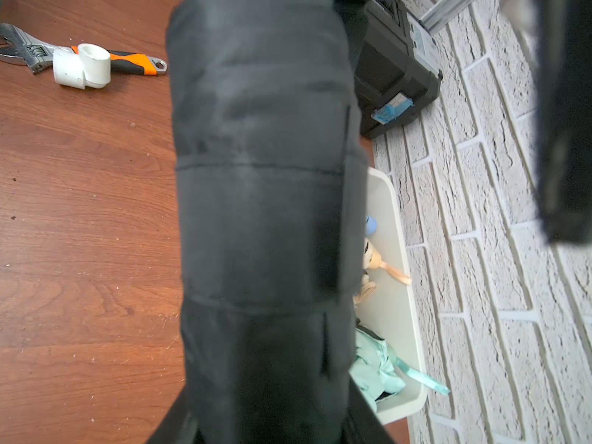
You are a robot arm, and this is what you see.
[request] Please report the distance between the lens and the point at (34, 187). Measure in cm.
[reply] roughly 25.0 centimeters
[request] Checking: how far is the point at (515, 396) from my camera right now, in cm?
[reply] roughly 42.1 centimeters
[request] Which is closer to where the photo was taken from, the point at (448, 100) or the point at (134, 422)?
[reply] the point at (134, 422)
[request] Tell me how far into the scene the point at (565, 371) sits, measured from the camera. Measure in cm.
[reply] roughly 38.4 centimeters
